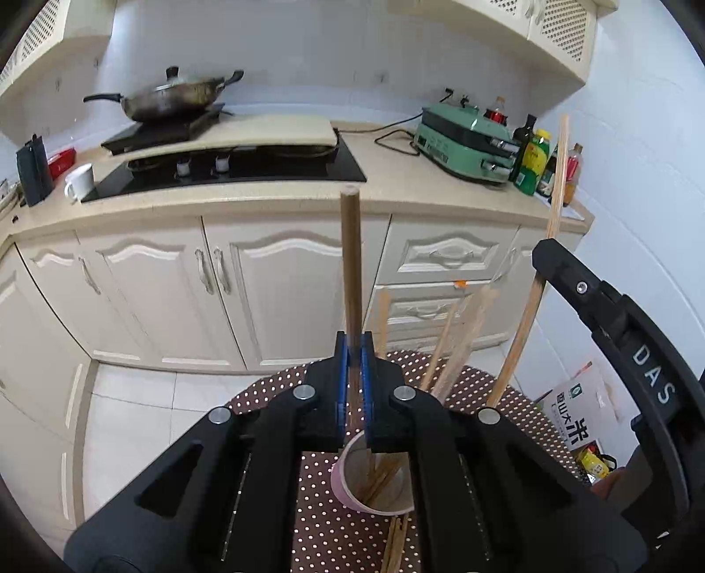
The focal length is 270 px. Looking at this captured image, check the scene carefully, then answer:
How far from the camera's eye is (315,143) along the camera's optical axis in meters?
0.544

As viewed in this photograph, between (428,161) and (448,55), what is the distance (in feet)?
1.642

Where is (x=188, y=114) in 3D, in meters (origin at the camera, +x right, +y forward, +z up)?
(-0.412, 0.501, 0.392)

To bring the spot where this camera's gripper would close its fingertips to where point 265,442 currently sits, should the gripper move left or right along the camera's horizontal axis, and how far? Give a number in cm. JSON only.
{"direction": "left", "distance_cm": 2.2}

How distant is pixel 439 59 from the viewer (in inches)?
29.85

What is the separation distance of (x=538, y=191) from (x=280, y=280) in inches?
35.93

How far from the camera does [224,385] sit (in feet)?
2.979

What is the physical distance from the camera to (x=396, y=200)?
0.531 metres

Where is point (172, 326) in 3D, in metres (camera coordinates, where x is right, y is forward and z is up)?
(-0.543, 0.672, -0.162)

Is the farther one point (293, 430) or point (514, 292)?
point (514, 292)

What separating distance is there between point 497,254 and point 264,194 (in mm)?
633

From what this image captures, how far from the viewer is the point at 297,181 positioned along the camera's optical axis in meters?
0.530

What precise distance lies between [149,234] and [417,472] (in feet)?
2.068

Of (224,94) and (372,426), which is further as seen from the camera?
(224,94)

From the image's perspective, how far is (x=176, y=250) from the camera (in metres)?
0.508

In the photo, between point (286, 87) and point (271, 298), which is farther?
point (286, 87)

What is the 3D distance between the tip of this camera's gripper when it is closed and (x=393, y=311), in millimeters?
682

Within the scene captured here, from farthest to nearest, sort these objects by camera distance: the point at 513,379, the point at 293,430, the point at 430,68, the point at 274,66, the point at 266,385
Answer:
the point at 513,379, the point at 430,68, the point at 274,66, the point at 266,385, the point at 293,430

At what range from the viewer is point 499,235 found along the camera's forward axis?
0.658 meters

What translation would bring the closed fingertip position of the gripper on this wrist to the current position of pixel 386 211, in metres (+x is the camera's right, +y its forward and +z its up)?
(0.066, 0.413, 0.158)

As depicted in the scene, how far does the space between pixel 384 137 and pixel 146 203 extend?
2.618 ft

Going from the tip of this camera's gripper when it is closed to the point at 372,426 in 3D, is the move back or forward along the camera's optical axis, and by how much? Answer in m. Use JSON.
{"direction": "back", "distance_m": 0.063}

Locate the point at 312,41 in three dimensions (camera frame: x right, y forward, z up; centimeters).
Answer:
(-14.1, 66.7, 78.1)

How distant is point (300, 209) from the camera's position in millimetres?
503

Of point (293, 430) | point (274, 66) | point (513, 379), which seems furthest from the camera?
point (513, 379)

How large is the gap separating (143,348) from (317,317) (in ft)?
2.177

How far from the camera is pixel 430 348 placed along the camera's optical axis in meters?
1.029
